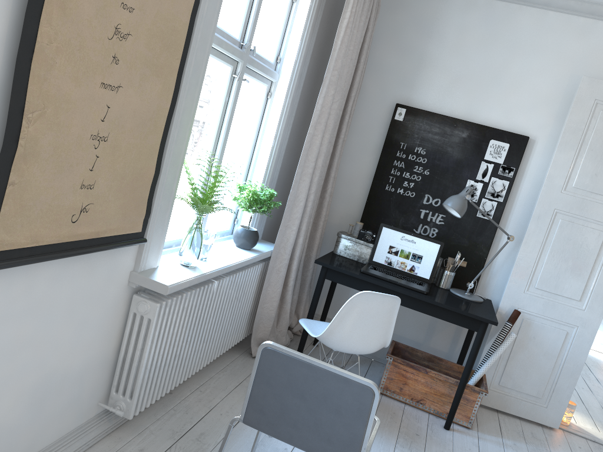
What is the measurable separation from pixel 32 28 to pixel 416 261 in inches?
109

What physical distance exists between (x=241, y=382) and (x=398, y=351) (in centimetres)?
122

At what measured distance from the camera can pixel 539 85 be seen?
3.59 m

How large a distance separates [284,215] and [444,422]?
1.67m

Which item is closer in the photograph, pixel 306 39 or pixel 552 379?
pixel 306 39

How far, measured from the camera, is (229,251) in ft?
9.73

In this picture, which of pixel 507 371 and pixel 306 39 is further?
pixel 507 371

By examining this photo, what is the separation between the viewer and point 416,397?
3.41m

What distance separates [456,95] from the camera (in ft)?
12.3

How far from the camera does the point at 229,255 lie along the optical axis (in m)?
2.87

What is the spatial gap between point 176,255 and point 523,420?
9.05ft

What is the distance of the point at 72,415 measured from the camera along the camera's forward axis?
6.84 ft

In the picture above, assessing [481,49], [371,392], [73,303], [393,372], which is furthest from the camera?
[481,49]

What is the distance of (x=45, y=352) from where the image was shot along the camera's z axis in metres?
1.80

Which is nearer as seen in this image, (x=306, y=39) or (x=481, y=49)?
(x=306, y=39)

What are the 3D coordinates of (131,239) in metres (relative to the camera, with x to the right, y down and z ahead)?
(-0.66, 0.01, 2.02)

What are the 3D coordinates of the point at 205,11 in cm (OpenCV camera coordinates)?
(-37, -87, 203)

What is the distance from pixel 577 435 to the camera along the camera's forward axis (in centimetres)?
373

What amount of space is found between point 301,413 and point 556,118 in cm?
289

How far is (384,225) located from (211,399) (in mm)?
1622

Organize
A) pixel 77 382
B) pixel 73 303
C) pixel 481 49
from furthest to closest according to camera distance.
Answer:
1. pixel 481 49
2. pixel 77 382
3. pixel 73 303

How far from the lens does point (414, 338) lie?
3985mm

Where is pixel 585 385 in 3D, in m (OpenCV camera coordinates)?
(2.69, 1.42, 4.95)
